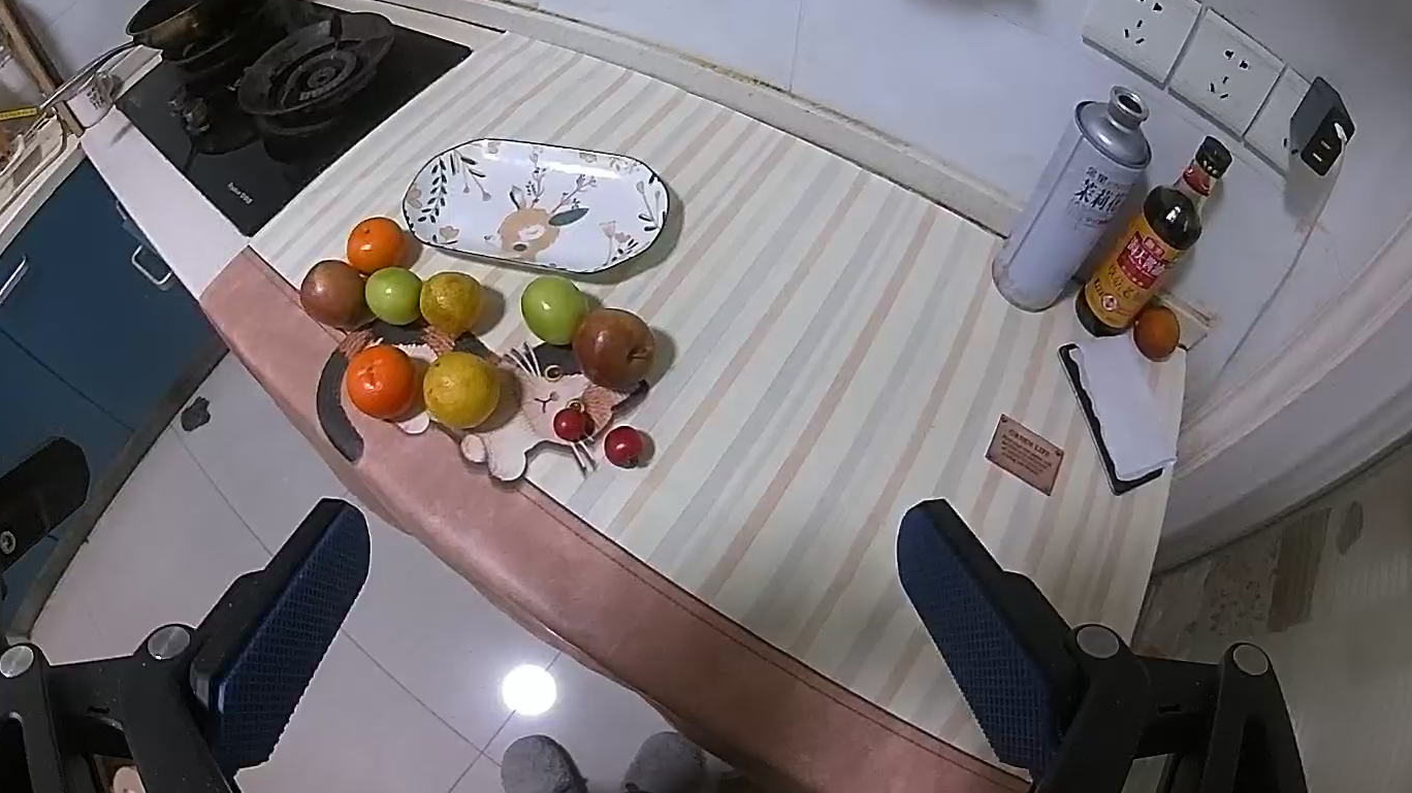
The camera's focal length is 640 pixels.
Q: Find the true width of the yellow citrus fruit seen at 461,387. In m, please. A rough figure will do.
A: 0.06 metres.
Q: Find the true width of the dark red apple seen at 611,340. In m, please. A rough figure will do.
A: 0.07 metres.
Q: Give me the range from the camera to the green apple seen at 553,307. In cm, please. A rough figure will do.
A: 53 centimetres.
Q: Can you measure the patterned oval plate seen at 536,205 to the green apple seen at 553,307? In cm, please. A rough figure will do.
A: 16 centimetres.
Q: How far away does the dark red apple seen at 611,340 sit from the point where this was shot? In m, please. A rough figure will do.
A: 0.50 metres.
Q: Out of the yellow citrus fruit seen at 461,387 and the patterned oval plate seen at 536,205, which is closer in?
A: The yellow citrus fruit.
